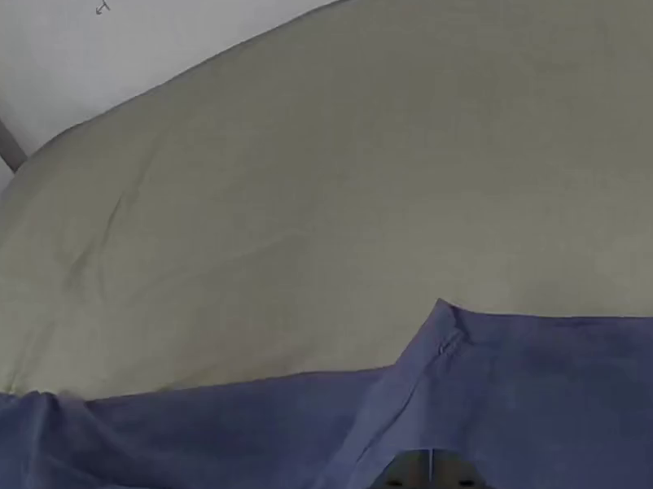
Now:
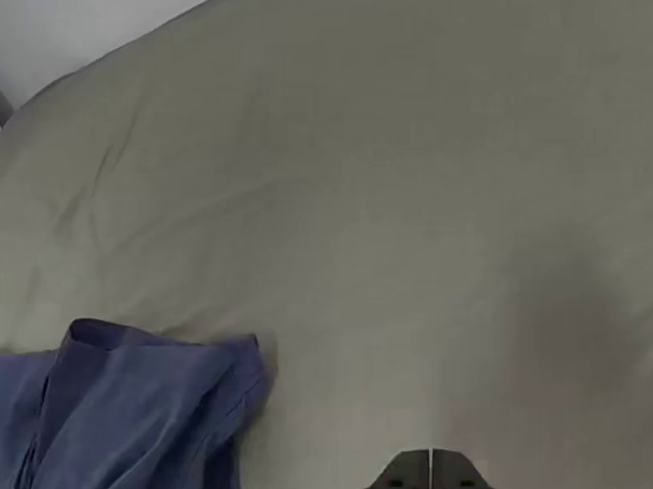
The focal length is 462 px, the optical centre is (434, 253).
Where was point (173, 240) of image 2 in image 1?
[180, 296]
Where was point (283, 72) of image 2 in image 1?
[283, 134]
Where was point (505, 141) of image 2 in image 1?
[482, 206]
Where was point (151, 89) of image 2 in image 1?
[160, 145]
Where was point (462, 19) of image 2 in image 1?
[449, 83]
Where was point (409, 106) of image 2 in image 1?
[397, 172]
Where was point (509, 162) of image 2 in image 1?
[485, 226]
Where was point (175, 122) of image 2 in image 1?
[182, 180]
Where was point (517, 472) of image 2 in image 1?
out of view
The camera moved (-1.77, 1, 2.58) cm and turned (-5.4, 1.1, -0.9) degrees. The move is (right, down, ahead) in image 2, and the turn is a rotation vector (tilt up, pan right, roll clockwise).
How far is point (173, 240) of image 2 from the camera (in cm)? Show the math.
In image 1: (180, 296)
Lens distortion: too large to triangulate
Depth: about 32.2 cm
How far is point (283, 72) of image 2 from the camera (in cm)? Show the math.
In image 1: (283, 134)
Lens distortion: too large to triangulate
Depth: about 44.6 cm
